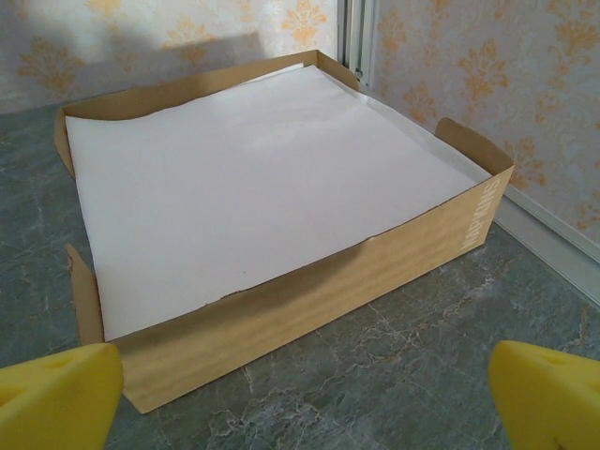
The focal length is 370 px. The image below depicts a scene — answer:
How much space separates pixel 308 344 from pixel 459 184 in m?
0.12

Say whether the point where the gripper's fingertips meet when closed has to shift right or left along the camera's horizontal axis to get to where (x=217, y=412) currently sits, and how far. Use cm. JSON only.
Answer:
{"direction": "left", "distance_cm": 3.7}

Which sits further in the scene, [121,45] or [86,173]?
[121,45]

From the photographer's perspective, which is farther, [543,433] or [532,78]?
[532,78]

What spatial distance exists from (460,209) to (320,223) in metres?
0.07

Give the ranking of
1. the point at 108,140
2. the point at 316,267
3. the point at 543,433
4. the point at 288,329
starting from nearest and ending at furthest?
the point at 543,433, the point at 316,267, the point at 288,329, the point at 108,140

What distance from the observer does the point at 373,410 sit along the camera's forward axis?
15.6 centimetres

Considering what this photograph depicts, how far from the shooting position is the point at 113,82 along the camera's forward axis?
40.5cm

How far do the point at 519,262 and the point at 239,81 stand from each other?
0.789ft

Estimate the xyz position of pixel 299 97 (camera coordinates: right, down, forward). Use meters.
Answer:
(-0.003, -0.095, 0.278)

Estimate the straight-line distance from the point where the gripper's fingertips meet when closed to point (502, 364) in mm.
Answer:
48

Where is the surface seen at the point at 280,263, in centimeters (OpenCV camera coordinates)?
(-1.0, 1.9, 16.3)

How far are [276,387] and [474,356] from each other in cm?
9.4

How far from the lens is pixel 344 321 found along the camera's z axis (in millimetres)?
187

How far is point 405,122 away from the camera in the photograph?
247 mm

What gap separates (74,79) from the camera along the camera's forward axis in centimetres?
38.8

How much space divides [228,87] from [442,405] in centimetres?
26.1

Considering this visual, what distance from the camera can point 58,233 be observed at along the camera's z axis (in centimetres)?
24.2

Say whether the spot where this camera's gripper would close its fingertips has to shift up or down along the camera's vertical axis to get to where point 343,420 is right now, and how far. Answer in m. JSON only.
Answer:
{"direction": "down", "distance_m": 0.049}

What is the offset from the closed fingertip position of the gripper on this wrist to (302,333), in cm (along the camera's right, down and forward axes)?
(-0.1, 1.9, 8.4)

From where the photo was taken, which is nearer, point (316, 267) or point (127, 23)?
point (316, 267)

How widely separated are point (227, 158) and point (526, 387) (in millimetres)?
188

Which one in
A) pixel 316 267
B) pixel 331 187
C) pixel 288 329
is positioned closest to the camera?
pixel 316 267

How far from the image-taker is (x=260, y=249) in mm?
170

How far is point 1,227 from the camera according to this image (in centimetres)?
24.9

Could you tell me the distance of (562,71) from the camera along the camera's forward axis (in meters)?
0.27

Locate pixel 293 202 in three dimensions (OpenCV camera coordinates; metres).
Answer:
(-0.005, -0.010, 0.193)
